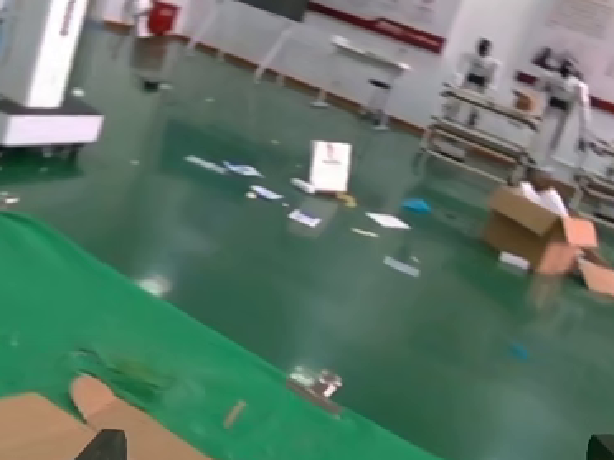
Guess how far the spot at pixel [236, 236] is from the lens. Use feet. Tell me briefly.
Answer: Its depth is about 10.7 feet.
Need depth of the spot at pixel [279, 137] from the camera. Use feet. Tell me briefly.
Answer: The camera is 17.6 feet from the spot at pixel [279, 137].
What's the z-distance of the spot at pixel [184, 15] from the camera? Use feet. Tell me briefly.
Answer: It's 26.0 feet away.
